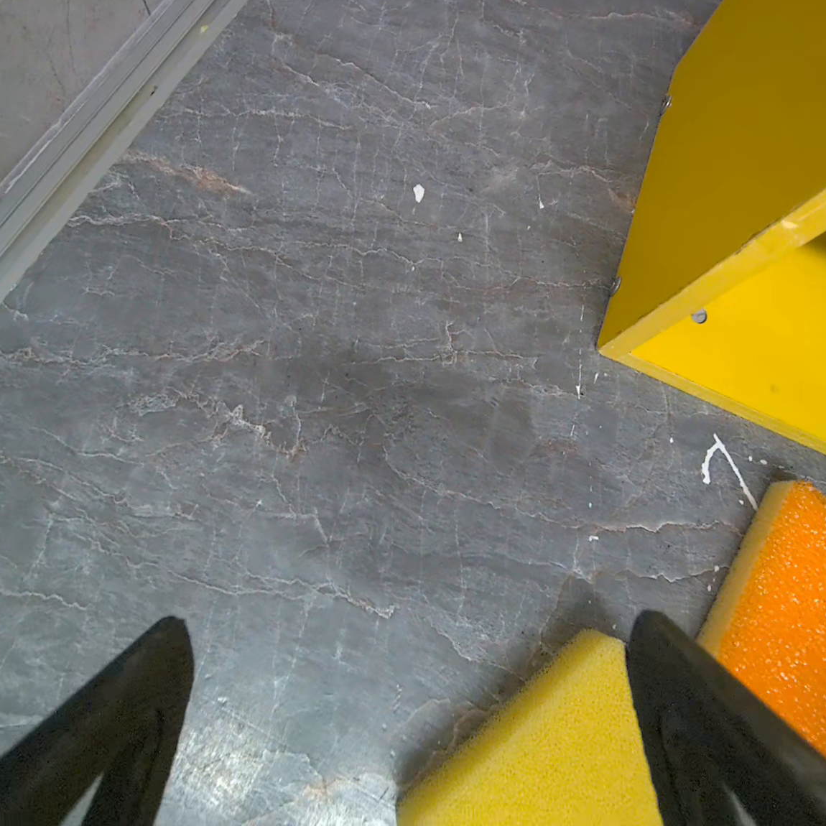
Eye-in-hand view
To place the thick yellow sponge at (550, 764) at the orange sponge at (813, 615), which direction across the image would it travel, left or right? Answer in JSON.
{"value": "right"}

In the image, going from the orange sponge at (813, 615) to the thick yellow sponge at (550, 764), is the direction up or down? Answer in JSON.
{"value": "down"}

